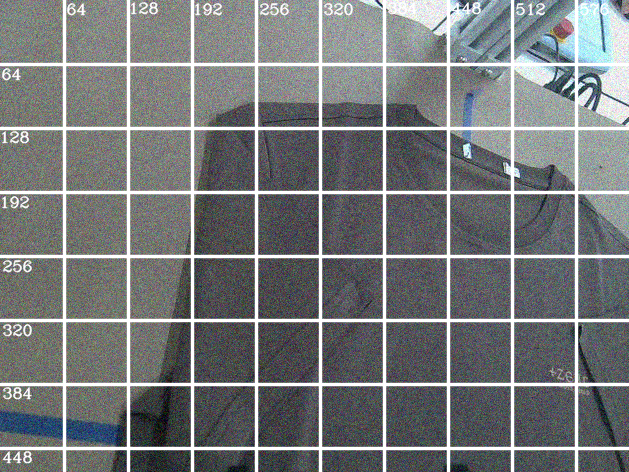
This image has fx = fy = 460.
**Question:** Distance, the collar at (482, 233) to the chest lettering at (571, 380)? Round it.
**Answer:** around 6 inches

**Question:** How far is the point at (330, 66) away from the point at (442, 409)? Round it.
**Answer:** around 12 inches

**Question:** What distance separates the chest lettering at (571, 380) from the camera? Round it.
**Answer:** around 16 inches

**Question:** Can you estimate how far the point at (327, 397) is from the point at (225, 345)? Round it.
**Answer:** around 3 inches

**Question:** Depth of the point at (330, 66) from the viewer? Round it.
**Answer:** around 16 inches

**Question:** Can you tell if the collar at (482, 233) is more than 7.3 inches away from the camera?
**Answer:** yes

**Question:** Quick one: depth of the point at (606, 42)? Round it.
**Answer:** around 30 inches

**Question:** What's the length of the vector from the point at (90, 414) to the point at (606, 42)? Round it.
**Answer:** around 35 inches

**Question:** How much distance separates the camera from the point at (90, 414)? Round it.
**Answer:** around 10 inches

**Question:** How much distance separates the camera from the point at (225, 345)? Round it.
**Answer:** around 12 inches

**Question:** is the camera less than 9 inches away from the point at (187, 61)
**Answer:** no

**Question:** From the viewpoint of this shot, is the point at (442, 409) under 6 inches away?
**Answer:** no

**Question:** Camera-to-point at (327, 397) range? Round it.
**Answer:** around 12 inches

